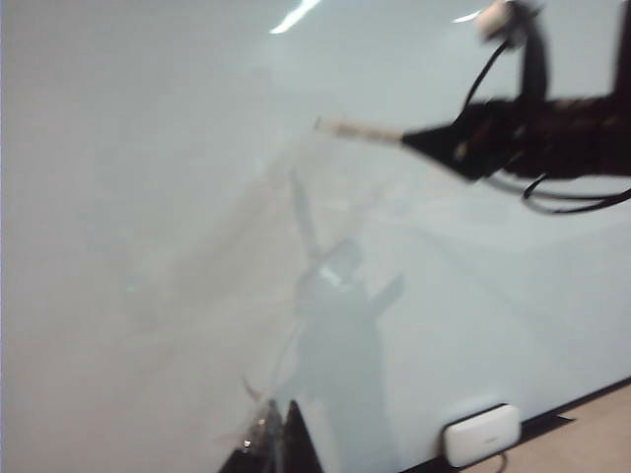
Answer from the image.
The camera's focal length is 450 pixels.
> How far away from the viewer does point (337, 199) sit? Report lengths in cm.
54.4
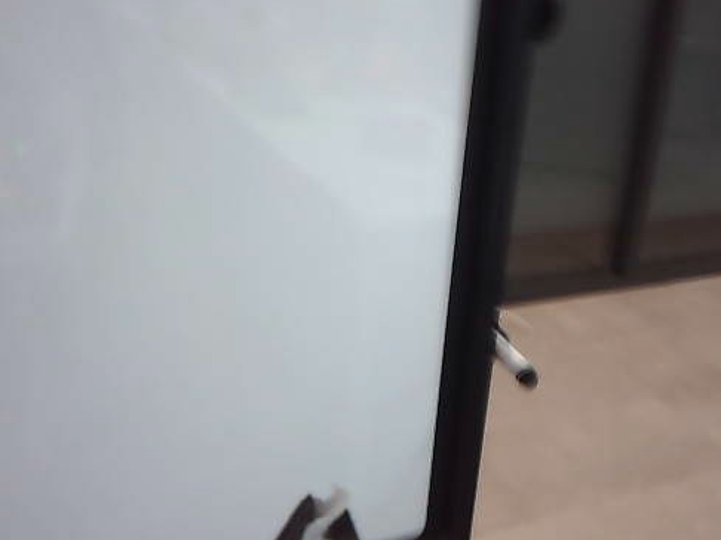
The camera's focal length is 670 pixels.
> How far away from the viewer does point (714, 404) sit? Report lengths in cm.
199.7
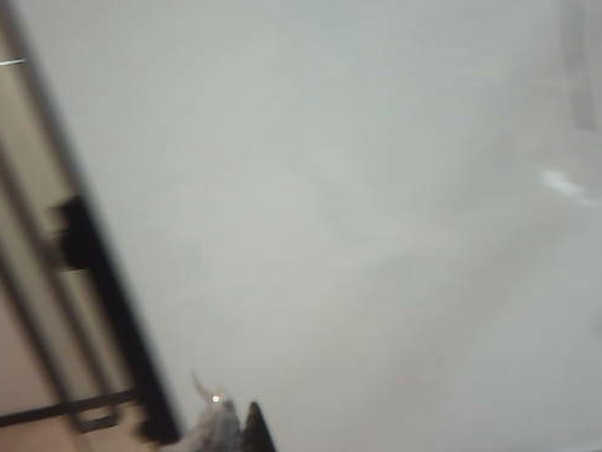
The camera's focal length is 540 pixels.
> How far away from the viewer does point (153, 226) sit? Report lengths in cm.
60.0
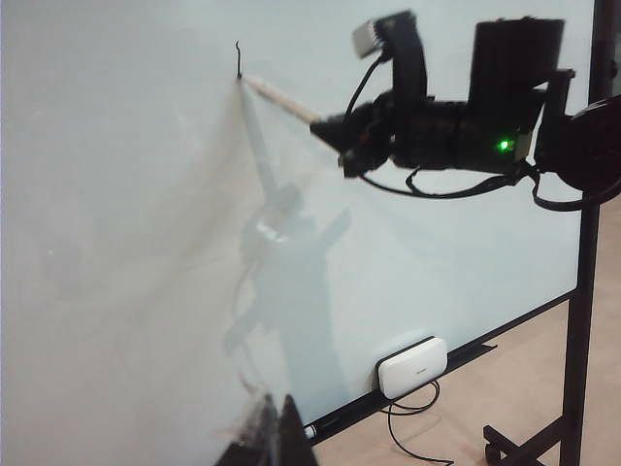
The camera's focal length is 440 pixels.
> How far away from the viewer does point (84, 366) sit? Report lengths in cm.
48.1
